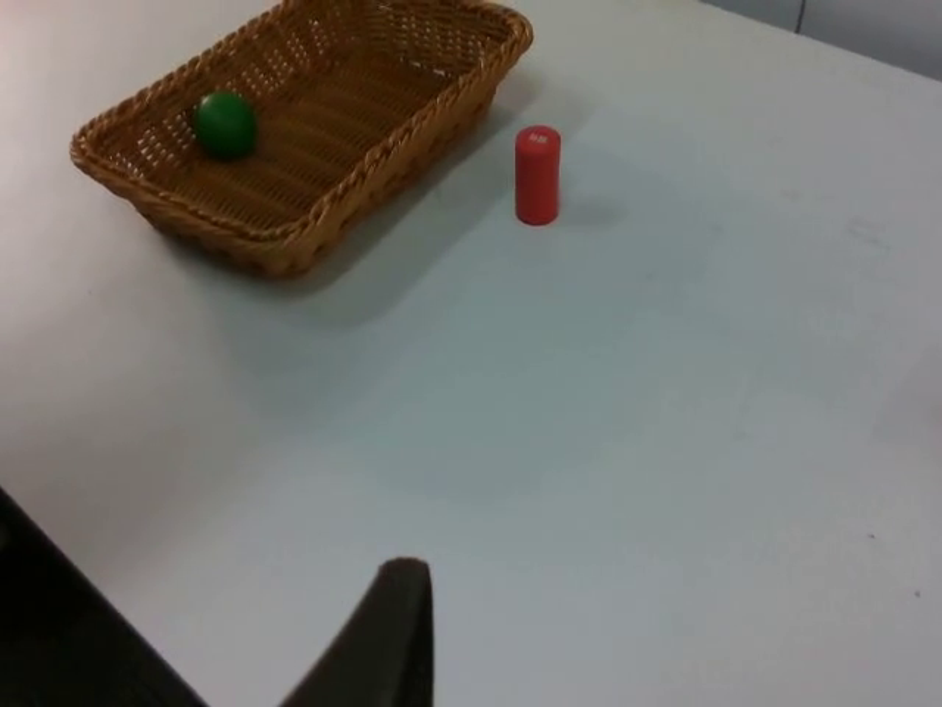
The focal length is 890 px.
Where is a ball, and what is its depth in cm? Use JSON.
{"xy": [225, 124], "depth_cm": 63.0}
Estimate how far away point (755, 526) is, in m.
0.452
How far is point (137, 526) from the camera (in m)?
0.468
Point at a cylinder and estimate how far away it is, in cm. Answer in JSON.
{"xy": [537, 176], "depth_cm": 58.2}
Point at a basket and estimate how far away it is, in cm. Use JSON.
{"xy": [296, 243], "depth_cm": 52.7}
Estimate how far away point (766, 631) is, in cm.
41.6
